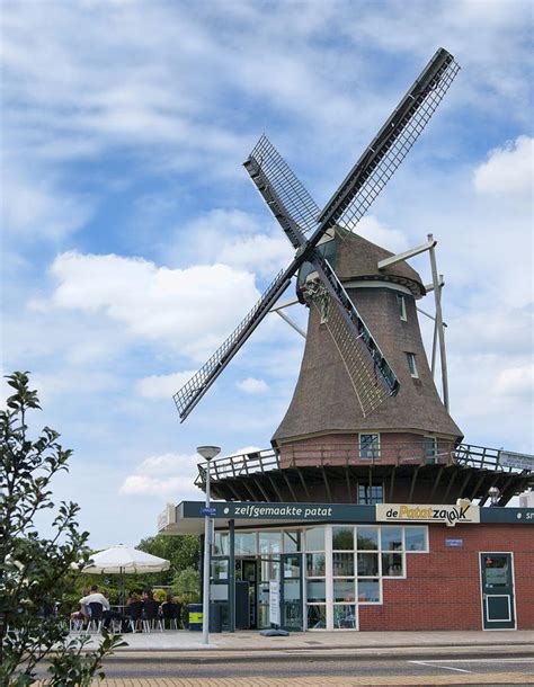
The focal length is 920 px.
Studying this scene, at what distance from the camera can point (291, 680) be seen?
11391mm

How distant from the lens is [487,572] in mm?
25453

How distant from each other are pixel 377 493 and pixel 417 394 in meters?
3.81

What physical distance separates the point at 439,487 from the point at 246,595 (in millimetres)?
7620

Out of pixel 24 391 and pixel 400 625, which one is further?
pixel 400 625

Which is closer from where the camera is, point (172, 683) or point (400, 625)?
point (172, 683)

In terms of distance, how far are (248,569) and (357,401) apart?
6682mm

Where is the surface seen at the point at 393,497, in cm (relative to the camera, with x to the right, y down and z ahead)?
(389, 472, 2827)

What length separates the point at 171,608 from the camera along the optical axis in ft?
85.1

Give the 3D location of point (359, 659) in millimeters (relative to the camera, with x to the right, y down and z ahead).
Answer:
(1607, 5465, 15914)

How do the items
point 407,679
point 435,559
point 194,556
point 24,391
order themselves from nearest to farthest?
point 24,391
point 407,679
point 435,559
point 194,556

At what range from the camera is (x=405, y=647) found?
1895 centimetres

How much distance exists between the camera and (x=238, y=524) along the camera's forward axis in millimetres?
25984

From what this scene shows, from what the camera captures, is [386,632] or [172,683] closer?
[172,683]

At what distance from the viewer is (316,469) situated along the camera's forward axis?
27672 mm

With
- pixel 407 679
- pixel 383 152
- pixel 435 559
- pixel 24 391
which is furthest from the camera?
pixel 383 152

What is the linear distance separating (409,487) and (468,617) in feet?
15.2

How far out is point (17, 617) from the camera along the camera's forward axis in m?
5.82

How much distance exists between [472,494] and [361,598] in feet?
23.4

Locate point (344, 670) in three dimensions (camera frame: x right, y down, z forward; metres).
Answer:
(1.16, 4.90, 13.77)

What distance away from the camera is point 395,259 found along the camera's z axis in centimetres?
3070

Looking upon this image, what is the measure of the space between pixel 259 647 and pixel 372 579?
6.79 m

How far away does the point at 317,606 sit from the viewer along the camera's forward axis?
24.3 meters
